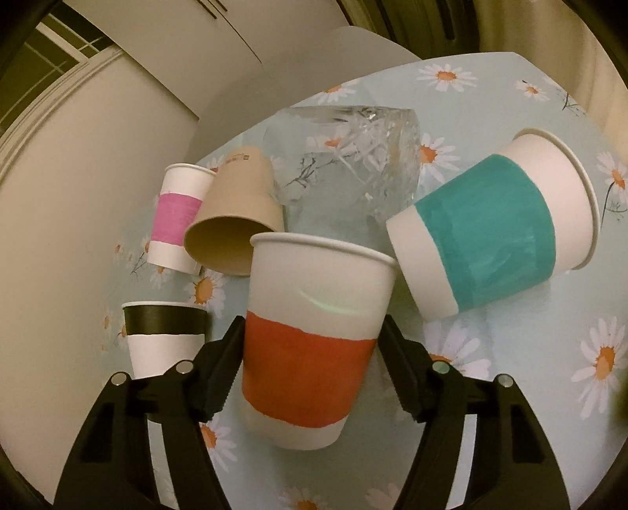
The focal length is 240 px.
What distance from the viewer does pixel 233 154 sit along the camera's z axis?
0.171m

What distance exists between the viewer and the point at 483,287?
74 millimetres

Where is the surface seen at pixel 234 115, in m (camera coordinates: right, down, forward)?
(-0.162, -0.305, 0.423)

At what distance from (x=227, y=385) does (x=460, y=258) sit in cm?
9.9

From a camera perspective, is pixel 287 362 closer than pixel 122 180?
Yes

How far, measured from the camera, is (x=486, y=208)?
6.8 cm

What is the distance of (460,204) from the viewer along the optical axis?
76 millimetres

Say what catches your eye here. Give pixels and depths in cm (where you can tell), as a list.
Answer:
- clear plastic cup (353, 157)
- teal-banded cup (499, 224): 6.5 cm
- red band (308, 353)

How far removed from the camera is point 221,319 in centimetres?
18.5

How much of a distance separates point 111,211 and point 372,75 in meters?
0.889

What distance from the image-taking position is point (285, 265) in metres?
0.086

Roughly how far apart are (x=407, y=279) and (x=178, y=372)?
0.090 m

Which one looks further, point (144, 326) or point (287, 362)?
point (144, 326)

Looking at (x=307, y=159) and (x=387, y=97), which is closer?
(x=307, y=159)

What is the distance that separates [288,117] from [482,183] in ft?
0.368

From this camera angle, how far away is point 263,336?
88 millimetres

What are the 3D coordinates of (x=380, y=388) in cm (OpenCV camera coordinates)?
(3.9, 7.1, 11.7)

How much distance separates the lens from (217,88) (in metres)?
1.004
